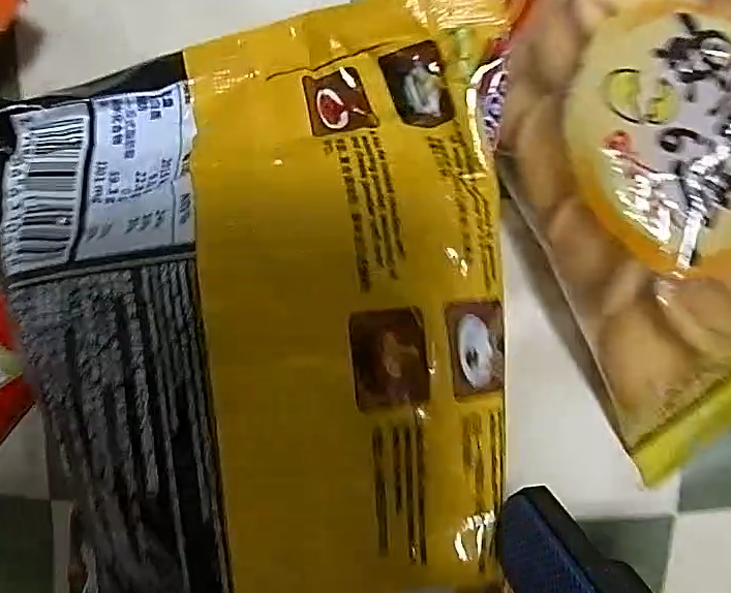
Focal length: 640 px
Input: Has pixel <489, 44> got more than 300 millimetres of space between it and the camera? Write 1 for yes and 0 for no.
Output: 0
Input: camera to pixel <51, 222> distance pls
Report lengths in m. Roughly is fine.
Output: It's 0.12 metres away.
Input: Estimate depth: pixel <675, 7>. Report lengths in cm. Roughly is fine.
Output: Maybe 12 centimetres.
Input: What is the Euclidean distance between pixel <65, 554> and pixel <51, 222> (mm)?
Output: Approximately 81 millimetres.
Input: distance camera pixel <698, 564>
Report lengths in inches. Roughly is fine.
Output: 5 inches or so.
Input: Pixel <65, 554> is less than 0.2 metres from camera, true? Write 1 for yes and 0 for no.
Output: 1
